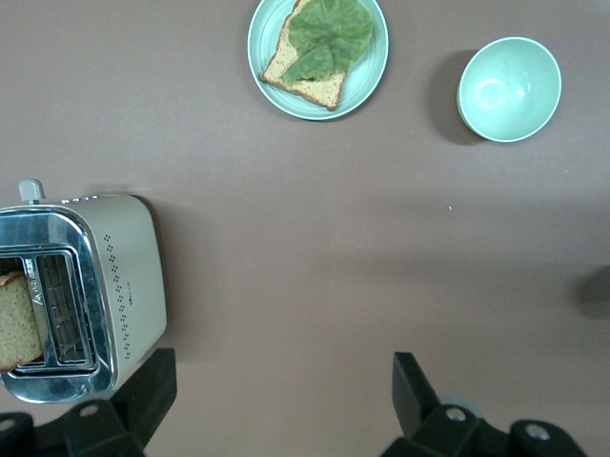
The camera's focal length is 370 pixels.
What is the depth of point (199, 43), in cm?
54.4
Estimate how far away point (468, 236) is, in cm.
58.3
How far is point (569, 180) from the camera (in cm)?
56.2
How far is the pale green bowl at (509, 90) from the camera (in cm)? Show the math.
Real size: about 13.6 cm
Edges: (509, 37), (509, 141)
Size in the image = 141 - 37 = 104 px
Distance from the camera = focal length * real size / size in the image = 370 * 13.6 / 104 = 48.4 cm
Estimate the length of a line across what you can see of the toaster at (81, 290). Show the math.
Real size: about 18.1 cm
Edges: (30, 290), (163, 290)
Size in the image = 163 - 30 = 133 px
